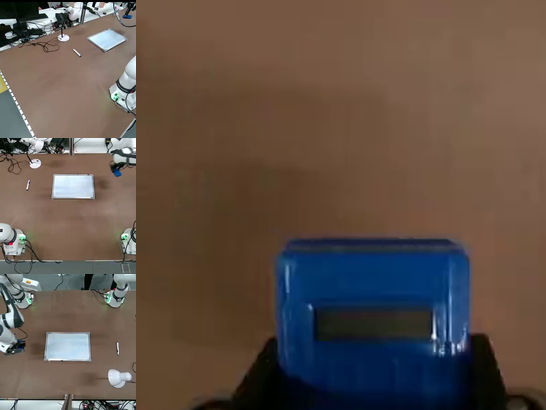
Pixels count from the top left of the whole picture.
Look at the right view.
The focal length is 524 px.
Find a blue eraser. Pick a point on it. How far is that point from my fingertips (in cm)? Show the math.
Where the fingertips would meet: pixel (381, 353), depth ≈ 15.6 cm
Blue eraser: pixel (371, 312), depth ≈ 12.8 cm
Forward = object depth - fingertip depth = 12.8 - 15.6 = -2.8 cm
Right of the fingertips ≈ -0.1 cm
Down from the fingertips ≈ -2.0 cm
Total distance = √(forward² + right² + down²) = √((-2.8)² + (-0.1)² + (-2.0)²) = 3.4 cm
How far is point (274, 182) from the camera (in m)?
0.309
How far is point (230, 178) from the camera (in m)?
0.308
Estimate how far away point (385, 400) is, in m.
0.129
